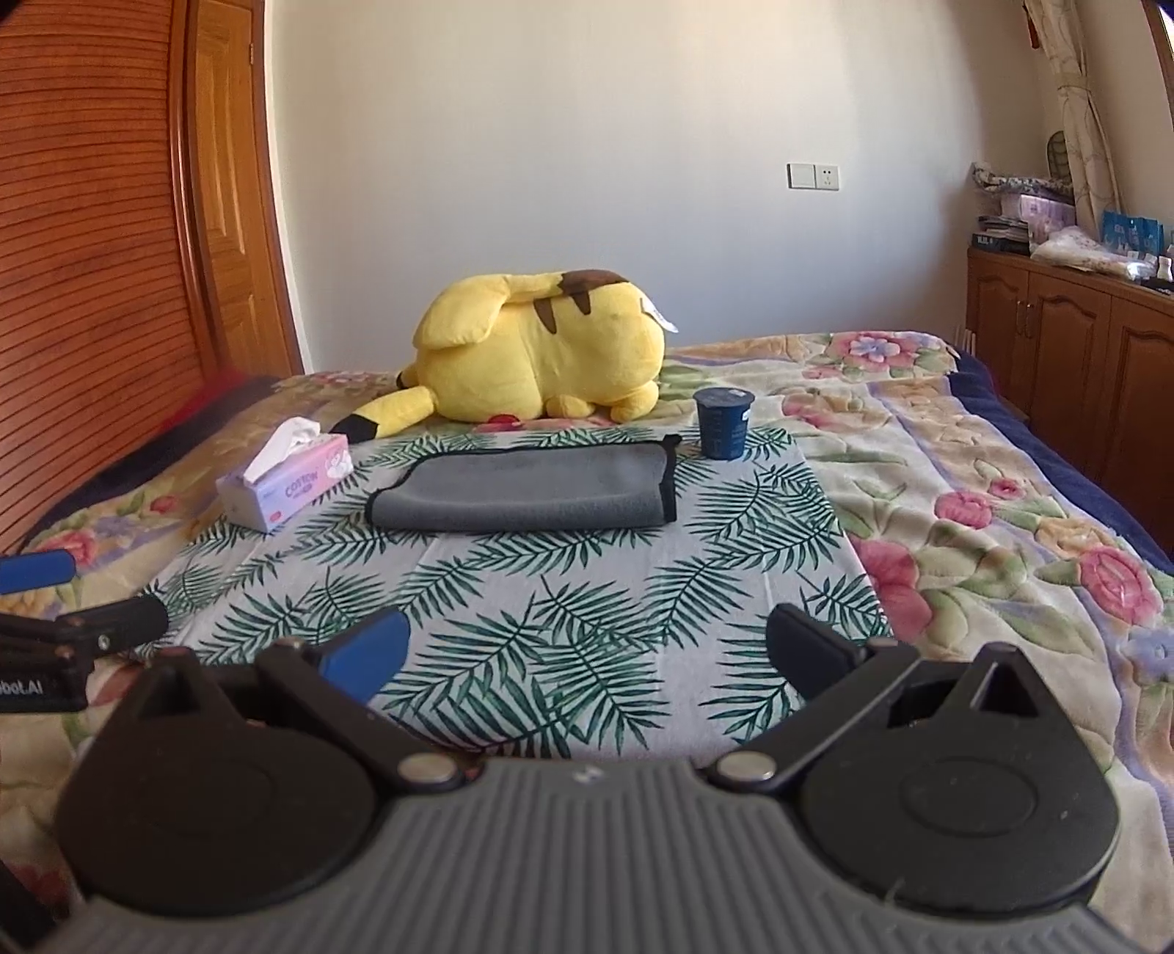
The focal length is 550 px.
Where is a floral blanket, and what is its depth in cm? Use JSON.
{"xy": [972, 551], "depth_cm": 40.6}
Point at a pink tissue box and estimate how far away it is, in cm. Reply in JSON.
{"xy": [263, 505], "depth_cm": 49.7}
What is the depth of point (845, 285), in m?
1.57
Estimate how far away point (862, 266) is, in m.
1.53
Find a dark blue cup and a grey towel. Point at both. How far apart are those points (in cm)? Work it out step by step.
Dark blue cup: pixel (723, 409), depth ≈ 55.6 cm
Grey towel: pixel (552, 505), depth ≈ 48.0 cm
Gap across the image ≈ 19.9 cm
Depth gap = 55.6 − 48.0 = 7.6 cm
Straight-line distance = √(gap across the image² + depth gap²) = √(19.9² + 7.6²) = 21.3 cm
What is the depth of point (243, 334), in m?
1.57
